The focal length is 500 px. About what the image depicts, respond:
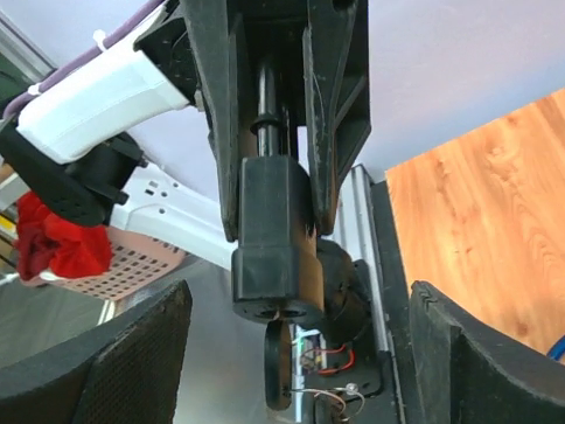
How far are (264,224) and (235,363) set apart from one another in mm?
610

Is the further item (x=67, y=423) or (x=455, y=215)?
(x=455, y=215)

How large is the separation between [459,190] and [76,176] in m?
0.485

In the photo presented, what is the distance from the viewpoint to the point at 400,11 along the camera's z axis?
67.3 centimetres

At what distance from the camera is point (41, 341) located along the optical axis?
9.556 ft

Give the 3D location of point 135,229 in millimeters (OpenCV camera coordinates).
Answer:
(-146, 18, 520)

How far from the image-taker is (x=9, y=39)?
71.0cm

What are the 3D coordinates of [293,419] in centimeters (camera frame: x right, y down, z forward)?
(1.4, 25.2, 60.2)

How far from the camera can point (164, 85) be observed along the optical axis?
0.355 meters

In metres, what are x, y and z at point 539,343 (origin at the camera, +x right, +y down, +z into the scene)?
(0.264, 0.135, 0.489)

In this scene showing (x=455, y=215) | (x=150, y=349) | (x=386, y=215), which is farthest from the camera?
(x=386, y=215)

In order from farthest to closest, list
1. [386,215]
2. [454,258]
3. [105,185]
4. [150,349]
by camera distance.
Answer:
1. [386,215]
2. [454,258]
3. [105,185]
4. [150,349]

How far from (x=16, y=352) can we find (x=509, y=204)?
311.2 cm

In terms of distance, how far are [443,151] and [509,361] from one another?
2.347ft

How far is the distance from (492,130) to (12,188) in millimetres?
742

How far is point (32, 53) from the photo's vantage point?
729 mm

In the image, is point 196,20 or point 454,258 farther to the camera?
point 454,258

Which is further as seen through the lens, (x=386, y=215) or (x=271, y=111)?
(x=386, y=215)

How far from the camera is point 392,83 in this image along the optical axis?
0.747 meters

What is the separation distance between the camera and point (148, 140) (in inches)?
32.71

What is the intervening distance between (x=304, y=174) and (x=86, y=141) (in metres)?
0.317

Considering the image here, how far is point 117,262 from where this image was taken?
88.4 centimetres

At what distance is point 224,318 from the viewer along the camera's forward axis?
31.50 inches
